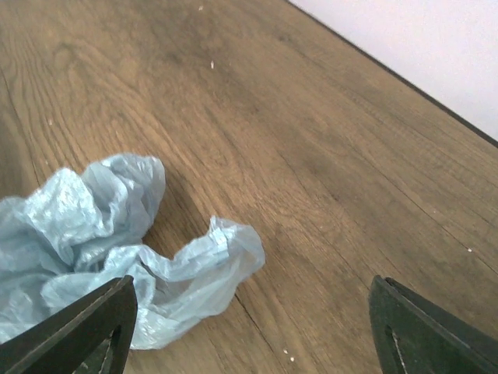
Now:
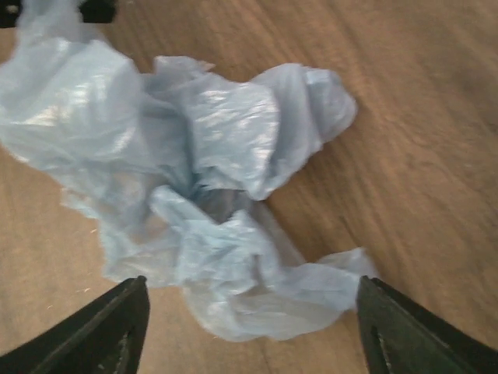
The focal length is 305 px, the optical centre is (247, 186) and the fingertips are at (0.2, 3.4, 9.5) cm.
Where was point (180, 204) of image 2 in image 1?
[66, 281]
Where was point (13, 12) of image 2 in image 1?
out of view
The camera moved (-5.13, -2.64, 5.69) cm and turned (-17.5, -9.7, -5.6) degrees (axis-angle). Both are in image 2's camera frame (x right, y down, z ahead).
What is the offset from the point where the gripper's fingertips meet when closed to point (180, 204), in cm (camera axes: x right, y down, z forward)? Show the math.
Match in image 1: (66, 281)
Lens distortion: small
With the camera's turn undone = (66, 281) rotated by (17.5, 9.7, 5.6) degrees = (132, 168)
Parallax in x = 132 - 180 = -48 px
Pixels from centre = 132 - 247 = -115 px
Depth = (focal length * move right - pixels from centre * move ahead) / parallax = (305 * (-5.13) - (-115) * 5.69) / (-48) = (-1564.65 - (-654.35)) / (-48) = -910.3 / (-48) = 19.0 cm
Right of the camera = (x - centre x) * depth / focal length = (180 - 247) * 19.0 / 305 = -4.2 cm
Down from the camera = (y - centre y) * depth / focal length = (204 - 186) * 19.0 / 305 = 1.1 cm
Offset = (right, down, depth) - fingertips = (-4.2, 1.1, 19.0) - (0.2, 3.4, 9.5) = (-4.4, -2.3, 9.5) cm
Is that point where the fingertips would close? no
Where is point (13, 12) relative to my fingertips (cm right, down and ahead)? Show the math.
Match in image 1: out of view, so can't triangulate
Depth ~ 19.5 cm
Right of the camera ~ -15.1 cm
Down from the camera ~ -11.2 cm
Offset = (right, down, depth) - fingertips = (-15.1, -11.2, 19.5) - (0.2, 3.4, 9.5) = (-15.3, -14.6, 10.0) cm
Is that point where the fingertips would close? no
